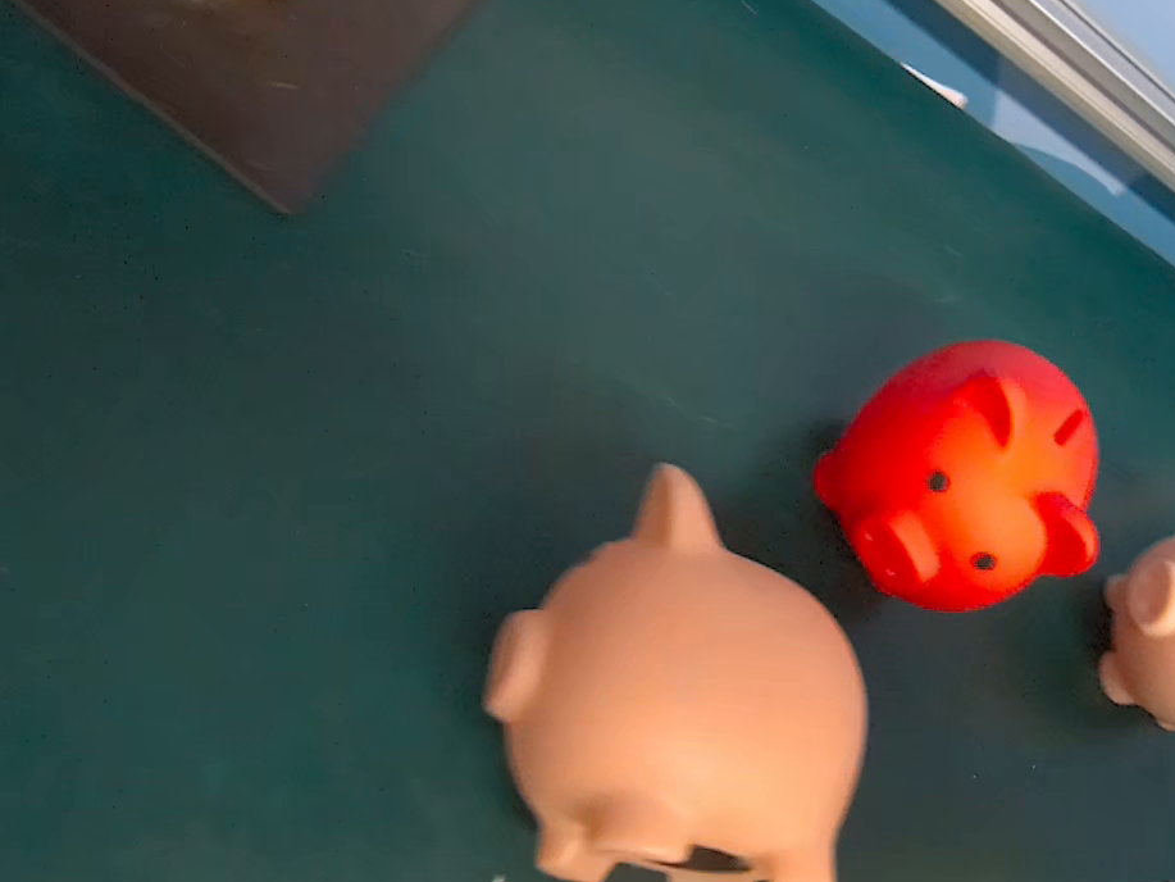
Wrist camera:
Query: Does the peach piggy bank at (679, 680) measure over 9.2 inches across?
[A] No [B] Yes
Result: A
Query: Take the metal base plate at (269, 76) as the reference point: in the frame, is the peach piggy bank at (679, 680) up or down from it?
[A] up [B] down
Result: B
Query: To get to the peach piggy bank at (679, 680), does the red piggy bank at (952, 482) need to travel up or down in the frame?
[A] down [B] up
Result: A
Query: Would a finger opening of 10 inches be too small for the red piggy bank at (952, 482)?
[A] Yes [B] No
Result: B
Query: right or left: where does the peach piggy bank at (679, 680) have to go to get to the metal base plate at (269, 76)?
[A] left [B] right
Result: A
